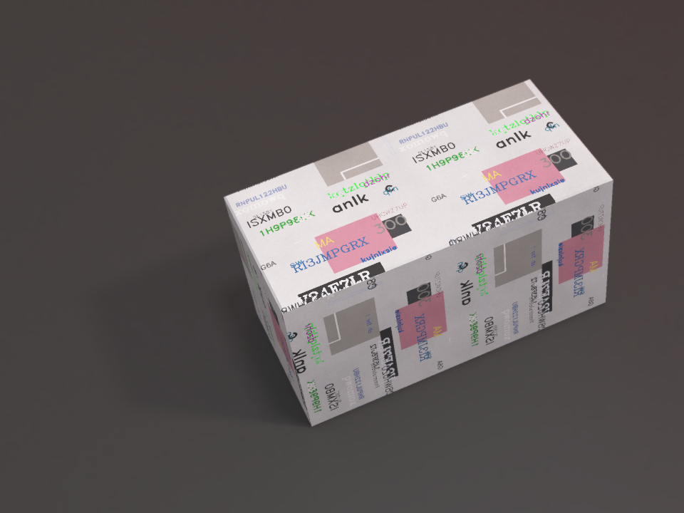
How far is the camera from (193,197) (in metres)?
0.565

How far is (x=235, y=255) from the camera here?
538mm

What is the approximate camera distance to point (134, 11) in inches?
26.03

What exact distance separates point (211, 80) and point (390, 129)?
3.96 inches

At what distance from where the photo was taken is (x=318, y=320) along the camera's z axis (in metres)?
0.432

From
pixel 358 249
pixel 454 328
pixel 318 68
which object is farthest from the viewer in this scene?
pixel 318 68

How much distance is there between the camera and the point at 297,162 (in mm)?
571

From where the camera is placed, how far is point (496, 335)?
482 millimetres

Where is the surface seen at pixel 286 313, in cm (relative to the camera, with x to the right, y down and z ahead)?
(-1.9, 2.0, 42.2)

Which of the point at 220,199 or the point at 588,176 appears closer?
the point at 588,176

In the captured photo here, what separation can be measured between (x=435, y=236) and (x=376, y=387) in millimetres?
72

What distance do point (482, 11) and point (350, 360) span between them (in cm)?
24.5

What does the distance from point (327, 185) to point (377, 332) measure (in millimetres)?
58

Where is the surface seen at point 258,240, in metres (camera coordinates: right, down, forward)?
(-0.030, -0.006, 0.444)

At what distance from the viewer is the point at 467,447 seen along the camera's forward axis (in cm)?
46.2

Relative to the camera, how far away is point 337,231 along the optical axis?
0.442 metres

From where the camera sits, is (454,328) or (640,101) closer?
(454,328)
